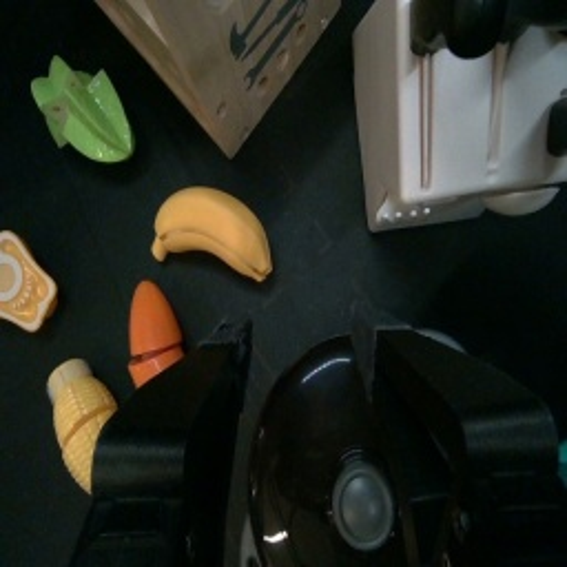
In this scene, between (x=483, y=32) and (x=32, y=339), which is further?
(x=32, y=339)

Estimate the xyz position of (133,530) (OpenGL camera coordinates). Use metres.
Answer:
(-0.029, -0.036, -0.067)

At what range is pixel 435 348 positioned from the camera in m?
0.099

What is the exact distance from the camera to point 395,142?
0.145 m

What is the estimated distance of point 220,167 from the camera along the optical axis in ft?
0.863

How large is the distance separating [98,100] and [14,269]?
11.2cm

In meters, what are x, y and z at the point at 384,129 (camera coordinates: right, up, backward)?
(0.047, 0.054, -0.164)

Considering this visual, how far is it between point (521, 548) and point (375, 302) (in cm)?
17.0

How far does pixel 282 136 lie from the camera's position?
258mm

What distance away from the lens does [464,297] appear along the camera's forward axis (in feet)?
0.721

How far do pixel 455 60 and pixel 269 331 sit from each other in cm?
16.0

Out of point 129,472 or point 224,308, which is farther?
point 224,308

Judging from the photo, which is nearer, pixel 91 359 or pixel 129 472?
pixel 129 472

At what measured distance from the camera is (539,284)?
21.3 centimetres

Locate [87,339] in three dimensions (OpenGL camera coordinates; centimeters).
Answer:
(-15.0, -3.4, -26.1)

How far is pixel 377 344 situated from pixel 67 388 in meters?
0.212

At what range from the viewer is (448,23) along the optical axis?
0.270ft

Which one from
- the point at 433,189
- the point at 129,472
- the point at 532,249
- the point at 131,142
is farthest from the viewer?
the point at 131,142

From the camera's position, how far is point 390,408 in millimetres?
116

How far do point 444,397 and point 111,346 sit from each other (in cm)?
24.4

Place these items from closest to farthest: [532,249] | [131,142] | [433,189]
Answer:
[433,189] → [532,249] → [131,142]

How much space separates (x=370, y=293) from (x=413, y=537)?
0.141 metres

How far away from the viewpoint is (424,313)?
0.223 m
